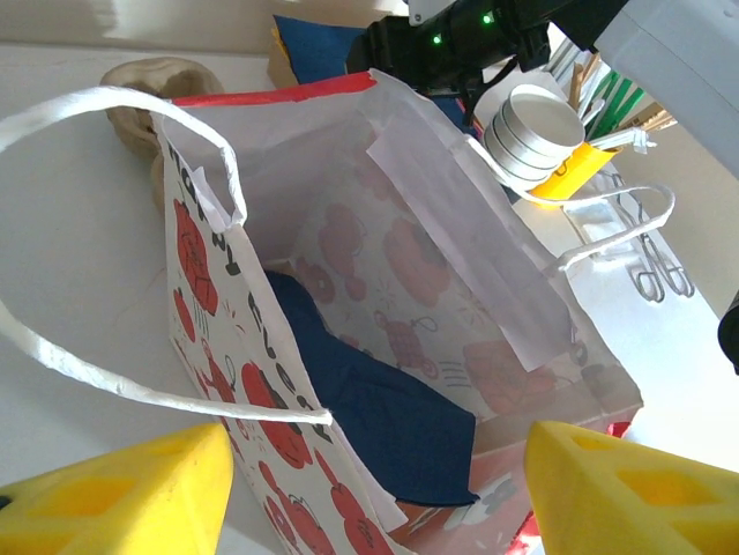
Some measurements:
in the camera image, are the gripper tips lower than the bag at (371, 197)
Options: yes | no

yes

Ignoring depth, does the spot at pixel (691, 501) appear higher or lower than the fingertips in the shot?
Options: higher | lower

lower

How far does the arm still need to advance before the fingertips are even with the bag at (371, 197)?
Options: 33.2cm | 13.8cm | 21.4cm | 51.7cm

21.4cm

